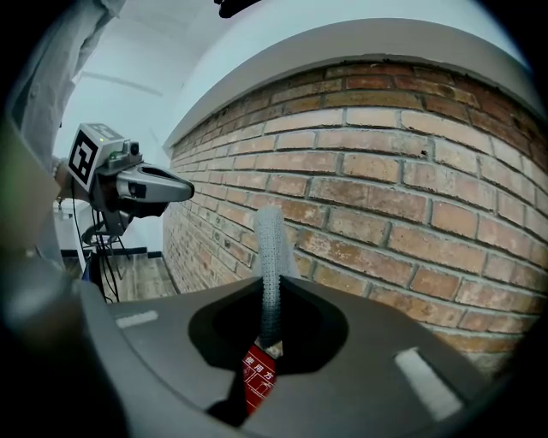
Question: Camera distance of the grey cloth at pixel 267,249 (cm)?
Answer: 9.6 cm

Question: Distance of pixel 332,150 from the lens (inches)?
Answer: 9.8 in

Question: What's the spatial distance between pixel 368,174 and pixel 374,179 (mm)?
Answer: 15 mm

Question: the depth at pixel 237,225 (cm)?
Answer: 42.3 cm

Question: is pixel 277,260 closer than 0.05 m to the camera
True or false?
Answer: False

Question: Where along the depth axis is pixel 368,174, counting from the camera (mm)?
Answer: 209 mm

